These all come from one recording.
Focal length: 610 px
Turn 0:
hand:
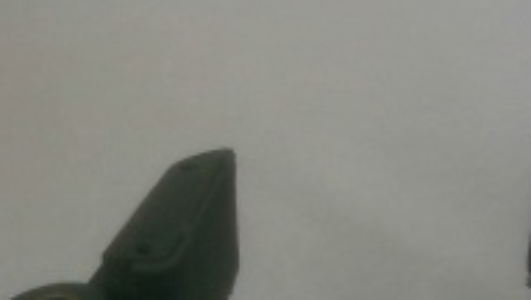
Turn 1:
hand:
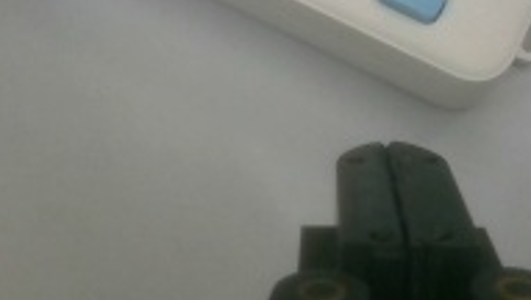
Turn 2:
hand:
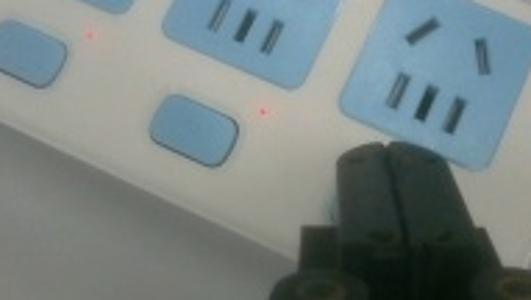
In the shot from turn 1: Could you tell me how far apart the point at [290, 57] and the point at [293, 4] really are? 2.6 cm.
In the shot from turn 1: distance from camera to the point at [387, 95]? 18.8 cm.
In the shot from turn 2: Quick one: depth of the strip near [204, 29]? 13.4 cm.
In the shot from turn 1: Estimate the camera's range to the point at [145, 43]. 19.9 cm.
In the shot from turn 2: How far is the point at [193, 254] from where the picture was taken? 15.7 cm.
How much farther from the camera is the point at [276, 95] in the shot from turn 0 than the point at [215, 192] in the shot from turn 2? 7.7 cm.
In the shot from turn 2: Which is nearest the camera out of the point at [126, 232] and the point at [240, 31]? The point at [240, 31].
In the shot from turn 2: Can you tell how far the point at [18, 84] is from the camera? 13.9 cm.
